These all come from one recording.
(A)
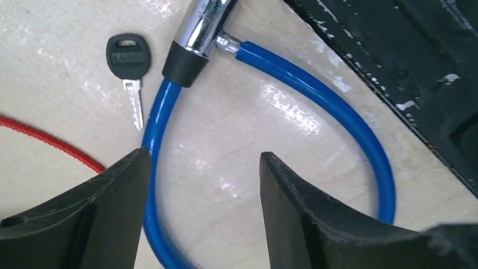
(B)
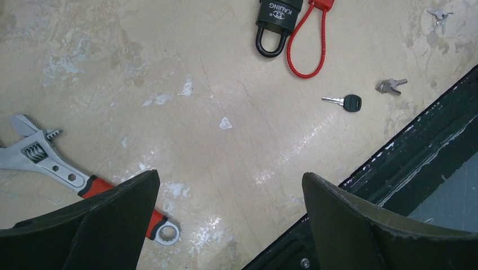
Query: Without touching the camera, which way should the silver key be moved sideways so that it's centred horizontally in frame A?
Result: right
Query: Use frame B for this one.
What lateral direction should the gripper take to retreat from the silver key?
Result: left
